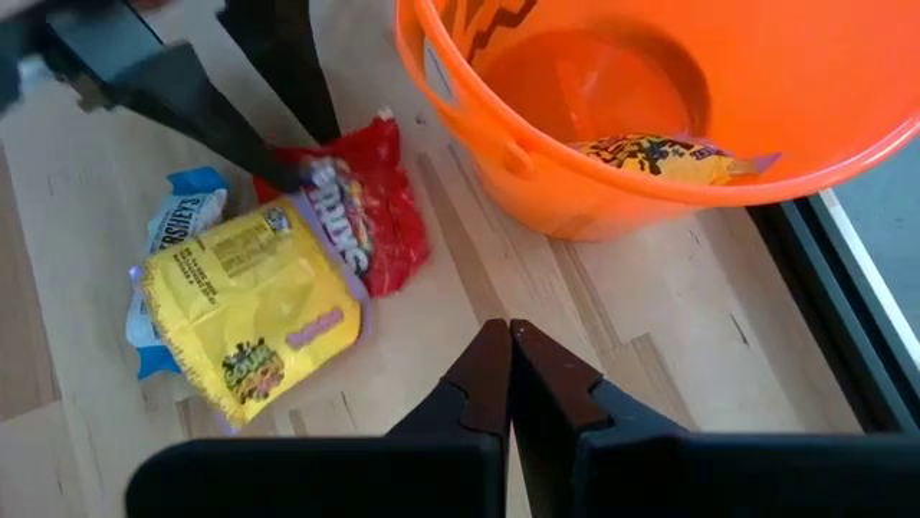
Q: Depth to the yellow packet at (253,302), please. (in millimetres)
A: About 185 mm.
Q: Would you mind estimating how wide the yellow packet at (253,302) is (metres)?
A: About 0.070 m.
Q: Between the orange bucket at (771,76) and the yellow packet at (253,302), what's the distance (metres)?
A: About 0.216 m.
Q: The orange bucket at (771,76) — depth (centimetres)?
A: About 17.2 cm.
